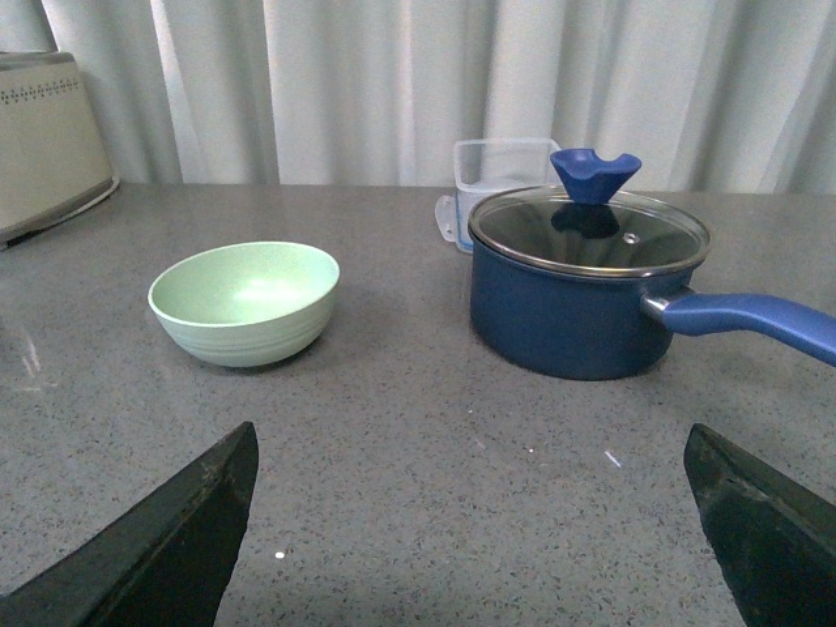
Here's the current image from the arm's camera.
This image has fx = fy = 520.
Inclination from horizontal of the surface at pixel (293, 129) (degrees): 87
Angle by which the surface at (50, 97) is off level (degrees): 88
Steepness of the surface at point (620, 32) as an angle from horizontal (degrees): 86
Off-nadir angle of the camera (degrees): 60
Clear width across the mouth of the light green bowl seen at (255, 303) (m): 0.12
